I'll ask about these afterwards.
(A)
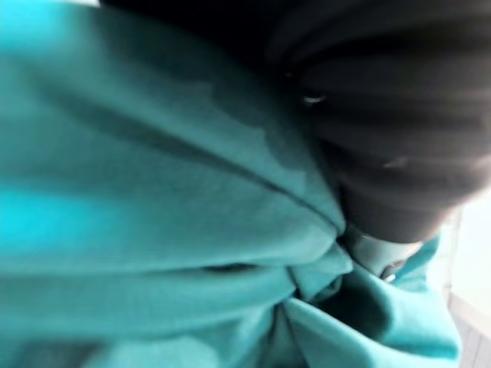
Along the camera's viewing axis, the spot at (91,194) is 0.086 meters out.
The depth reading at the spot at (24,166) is 0.064 meters.
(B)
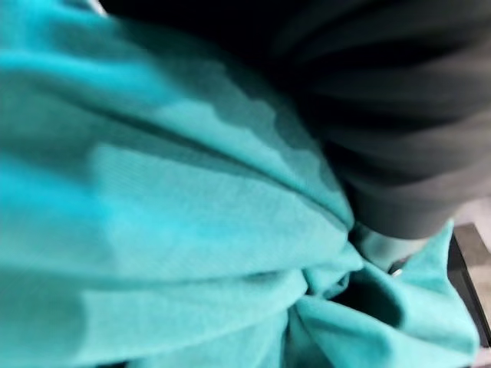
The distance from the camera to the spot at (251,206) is 0.062 meters.
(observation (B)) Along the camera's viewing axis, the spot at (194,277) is 0.060 meters out.
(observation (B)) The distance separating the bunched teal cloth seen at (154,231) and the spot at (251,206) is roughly 0.025 meters.
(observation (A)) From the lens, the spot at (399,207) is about 0.082 meters away.
